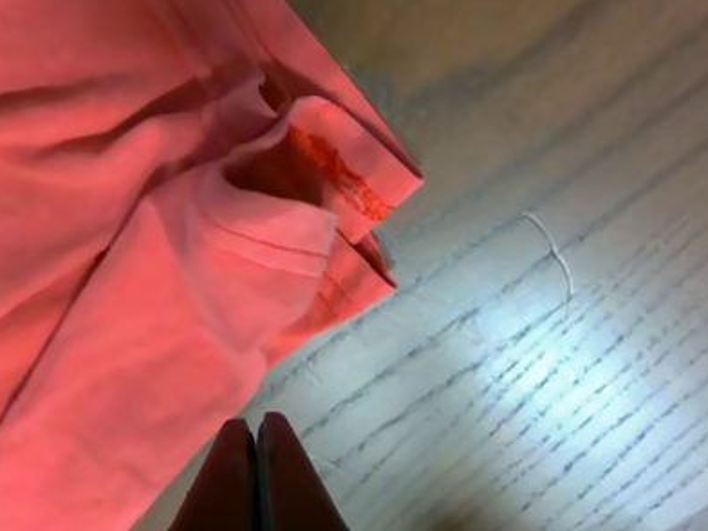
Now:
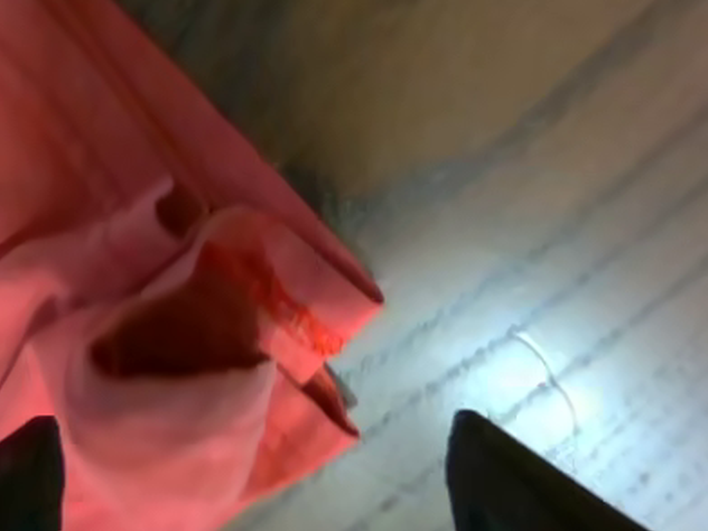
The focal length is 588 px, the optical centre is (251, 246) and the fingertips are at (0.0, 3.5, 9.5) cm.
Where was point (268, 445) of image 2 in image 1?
[323, 291]
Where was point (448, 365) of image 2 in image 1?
[471, 239]
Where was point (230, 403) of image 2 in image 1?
[308, 229]
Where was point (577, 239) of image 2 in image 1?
[579, 137]
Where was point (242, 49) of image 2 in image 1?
out of view
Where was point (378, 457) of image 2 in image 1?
[409, 313]
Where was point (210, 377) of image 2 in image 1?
[298, 203]
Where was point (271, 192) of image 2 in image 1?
[340, 89]
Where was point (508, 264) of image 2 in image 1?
[524, 156]
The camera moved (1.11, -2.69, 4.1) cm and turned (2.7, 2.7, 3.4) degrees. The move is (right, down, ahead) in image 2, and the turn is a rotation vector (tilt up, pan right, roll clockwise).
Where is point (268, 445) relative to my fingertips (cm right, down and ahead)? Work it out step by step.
Match in image 1: (323, 291)
Lens distortion: small
Corrected for the turn = (323, 291) rotated by (-2.7, -2.7, -3.4) degrees = (299, 315)
Parallax in y = 315 - 445 = -130 px
Pixels from centre = 315 - 246 = 69 px
Depth = (focal length * move down - pixels from centre * move ahead) / parallax = (588 * (-2.69) - 69 * 4.1) / (-130) = (-1581.72 - 282.9) / (-130) = -1864.62 / (-130) = 14.3 cm
Right of the camera = (x - centre x) * depth / focal length = (268 - 251) * 14.3 / 588 = 0.4 cm
Down from the camera = (y - centre y) * depth / focal length = (445 - 246) * 14.3 / 588 = 4.8 cm
From the fingertips = (right, down, depth) - fingertips = (0.4, 4.8, 14.3) - (0.0, 3.5, 9.5) = (0.4, 1.3, 4.8) cm
Would the fingertips close on that exact spot? no
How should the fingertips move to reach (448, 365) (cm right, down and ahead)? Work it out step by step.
Match in image 1: (471, 239)
Lens distortion: small
Corrected for the turn = (471, 239) rotated by (-2.7, -2.7, -3.4) degrees = (440, 255)
Parallax in y = 255 - 365 = -110 px
Pixels from centre = 255 - 246 = 9 px
Depth = (focal length * move down - pixels from centre * move ahead) / parallax = (588 * (-2.69) - 9 * 4.1) / (-110) = (-1581.72 - 36.9) / (-110) = -1618.62 / (-110) = 14.7 cm
Right of the camera = (x - centre x) * depth / focal length = (448 - 251) * 14.7 / 588 = 4.9 cm
Down from the camera = (y - centre y) * depth / focal length = (365 - 246) * 14.7 / 588 = 3.0 cm
From the fingertips = (right, down, depth) - fingertips = (4.9, 3.0, 14.7) - (0.0, 3.5, 9.5) = (4.9, -0.5, 5.2) cm
Would the fingertips close on that exact spot? no
